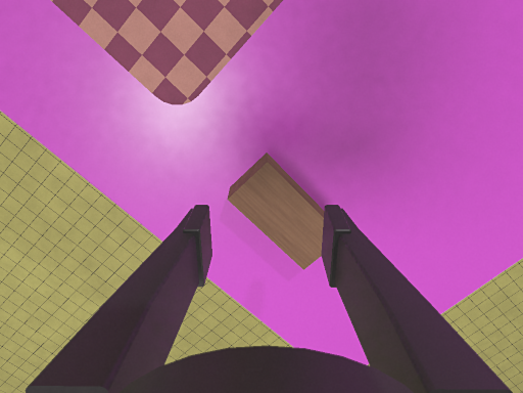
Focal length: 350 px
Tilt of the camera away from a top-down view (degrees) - 21 degrees
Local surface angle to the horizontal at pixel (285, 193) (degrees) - 0 degrees
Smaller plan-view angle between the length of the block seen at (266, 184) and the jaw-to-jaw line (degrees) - 46 degrees
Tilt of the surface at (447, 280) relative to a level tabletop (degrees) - 0 degrees
